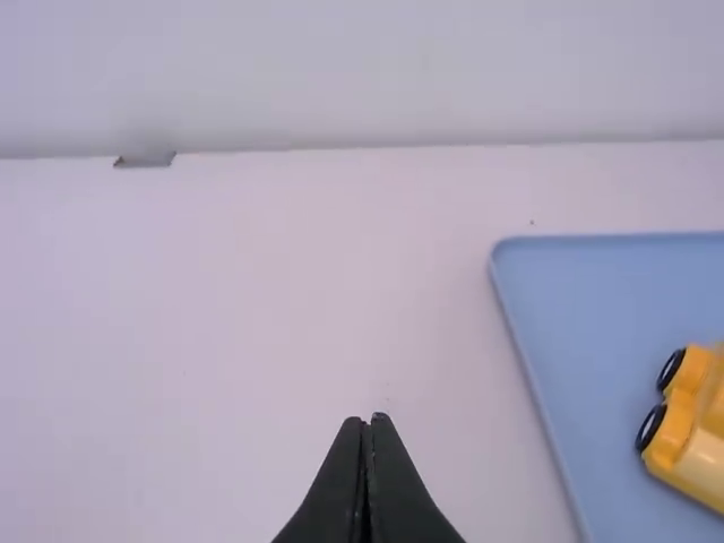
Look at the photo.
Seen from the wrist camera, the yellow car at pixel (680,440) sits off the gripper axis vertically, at 0.093 m down.
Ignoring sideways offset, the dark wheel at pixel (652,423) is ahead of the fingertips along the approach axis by 0.106 m.
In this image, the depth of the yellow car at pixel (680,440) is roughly 0.215 m.
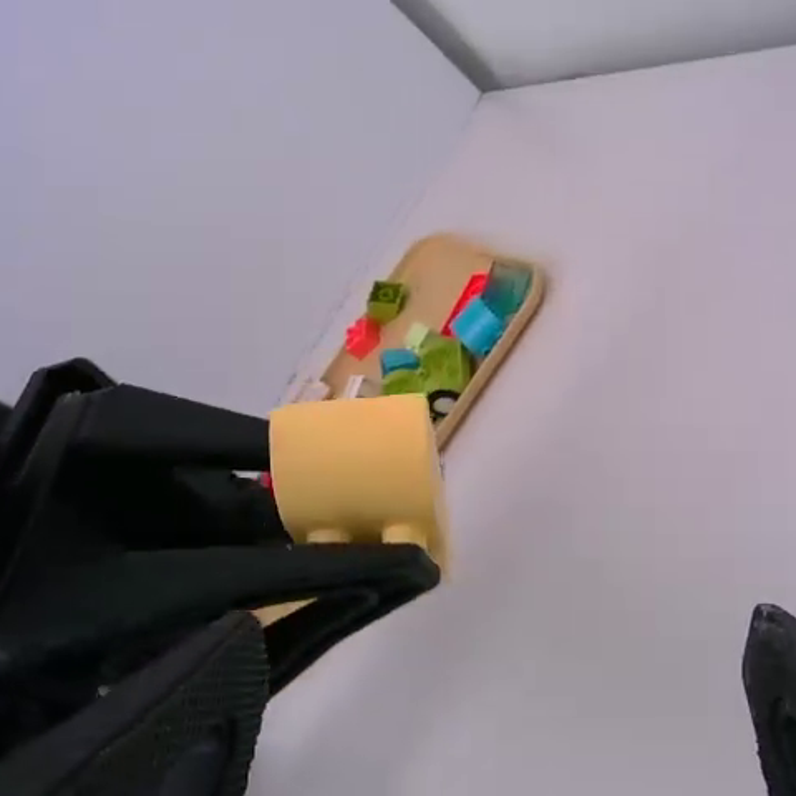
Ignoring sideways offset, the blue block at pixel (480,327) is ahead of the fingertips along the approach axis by 0.394 m.
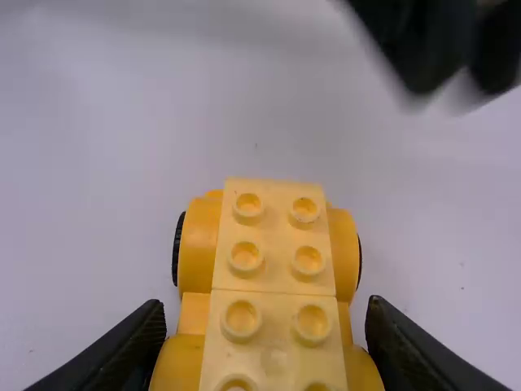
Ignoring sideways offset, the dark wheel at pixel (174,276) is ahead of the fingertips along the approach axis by 0.015 m.
